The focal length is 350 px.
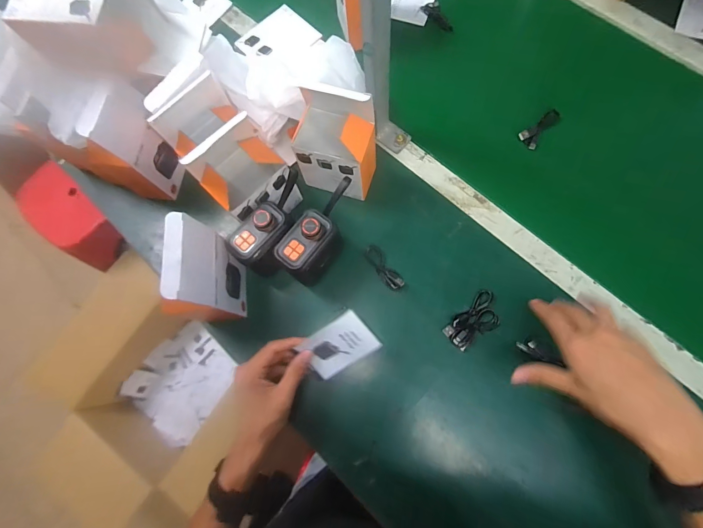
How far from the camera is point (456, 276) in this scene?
0.51 meters

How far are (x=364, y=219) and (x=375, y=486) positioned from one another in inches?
14.37

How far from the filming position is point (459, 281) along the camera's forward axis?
0.50 m

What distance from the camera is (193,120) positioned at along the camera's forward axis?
1.480 ft

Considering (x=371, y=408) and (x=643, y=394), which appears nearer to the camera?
(x=643, y=394)

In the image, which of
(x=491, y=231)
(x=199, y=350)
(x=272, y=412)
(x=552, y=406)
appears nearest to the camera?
(x=272, y=412)

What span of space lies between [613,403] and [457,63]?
74.0 cm

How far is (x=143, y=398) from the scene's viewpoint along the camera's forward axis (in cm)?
113.7

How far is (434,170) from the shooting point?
1.817 feet

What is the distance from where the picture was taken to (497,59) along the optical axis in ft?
2.46

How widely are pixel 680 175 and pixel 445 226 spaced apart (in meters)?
0.56

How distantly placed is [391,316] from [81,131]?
0.45 metres

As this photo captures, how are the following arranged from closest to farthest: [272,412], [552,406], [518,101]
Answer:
[272,412] → [552,406] → [518,101]

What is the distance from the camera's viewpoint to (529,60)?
0.72 metres

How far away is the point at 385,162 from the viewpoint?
56.3 cm

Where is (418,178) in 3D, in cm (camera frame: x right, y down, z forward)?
(10.5, -13.5, 55.4)

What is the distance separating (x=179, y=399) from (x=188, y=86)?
3.291 feet

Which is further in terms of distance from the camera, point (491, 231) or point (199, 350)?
point (199, 350)

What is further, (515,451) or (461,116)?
(461,116)

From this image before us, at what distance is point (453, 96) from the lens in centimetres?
83.7

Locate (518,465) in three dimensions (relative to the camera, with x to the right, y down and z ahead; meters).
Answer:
(0.209, 0.252, 0.440)

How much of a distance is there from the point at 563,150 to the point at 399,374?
0.69 m

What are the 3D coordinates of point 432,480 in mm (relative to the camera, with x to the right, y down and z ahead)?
(103, 275, 446)
